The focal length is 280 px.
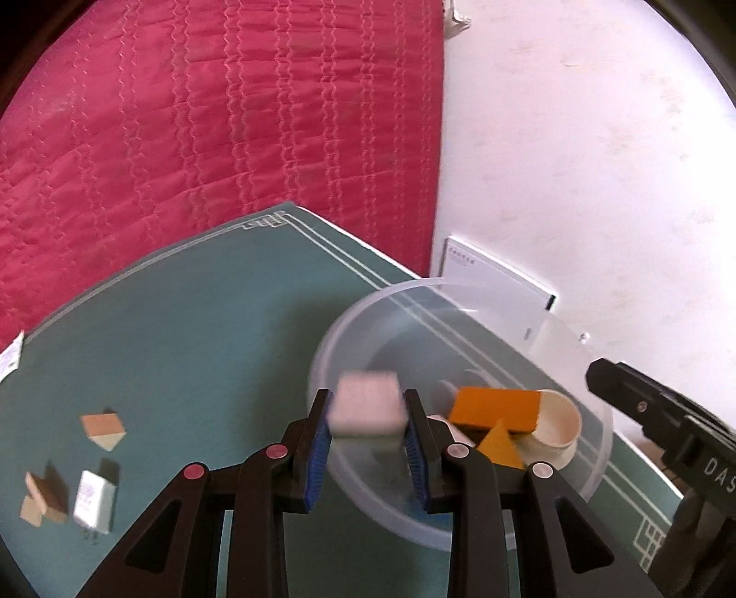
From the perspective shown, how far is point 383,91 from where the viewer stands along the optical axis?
1.657 feet

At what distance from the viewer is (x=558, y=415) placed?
0.529 feet

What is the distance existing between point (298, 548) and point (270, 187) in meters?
0.579

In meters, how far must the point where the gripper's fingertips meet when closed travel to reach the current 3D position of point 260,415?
0.105

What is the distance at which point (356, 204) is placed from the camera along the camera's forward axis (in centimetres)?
65.0

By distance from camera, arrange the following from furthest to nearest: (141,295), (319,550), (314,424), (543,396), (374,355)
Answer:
(141,295) > (374,355) > (543,396) > (319,550) > (314,424)

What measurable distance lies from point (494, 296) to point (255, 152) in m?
0.492

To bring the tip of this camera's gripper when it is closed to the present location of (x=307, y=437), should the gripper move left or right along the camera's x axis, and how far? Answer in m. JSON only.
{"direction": "left", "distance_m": 0.020}

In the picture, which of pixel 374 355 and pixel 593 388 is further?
pixel 374 355

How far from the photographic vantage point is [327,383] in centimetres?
17.4

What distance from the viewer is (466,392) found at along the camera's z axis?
0.600 feet

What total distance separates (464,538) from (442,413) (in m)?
0.148

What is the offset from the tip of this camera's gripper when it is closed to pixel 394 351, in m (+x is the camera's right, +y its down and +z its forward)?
(0.020, -0.012, 0.103)

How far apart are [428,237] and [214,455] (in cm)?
88.2

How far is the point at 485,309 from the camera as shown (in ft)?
0.861

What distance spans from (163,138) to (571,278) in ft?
3.126

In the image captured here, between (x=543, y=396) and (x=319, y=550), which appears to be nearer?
(x=319, y=550)

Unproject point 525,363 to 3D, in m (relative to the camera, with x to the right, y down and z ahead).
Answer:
(0.140, 0.036, 0.229)

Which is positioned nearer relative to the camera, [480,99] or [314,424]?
[314,424]

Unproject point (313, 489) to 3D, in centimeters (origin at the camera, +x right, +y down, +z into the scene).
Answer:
(-1.7, 4.9, 7.2)

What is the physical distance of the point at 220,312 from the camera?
0.272 metres

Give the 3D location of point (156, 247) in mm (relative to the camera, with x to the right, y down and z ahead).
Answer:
(-401, -143, 406)

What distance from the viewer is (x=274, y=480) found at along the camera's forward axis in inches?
2.72

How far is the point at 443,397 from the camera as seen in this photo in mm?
203

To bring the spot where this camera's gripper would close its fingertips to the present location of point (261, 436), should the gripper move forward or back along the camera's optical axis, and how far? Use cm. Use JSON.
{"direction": "forward", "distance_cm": 4.7}

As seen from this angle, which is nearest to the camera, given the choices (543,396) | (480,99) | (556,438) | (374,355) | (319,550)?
(319,550)

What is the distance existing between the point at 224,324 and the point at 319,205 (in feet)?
1.401
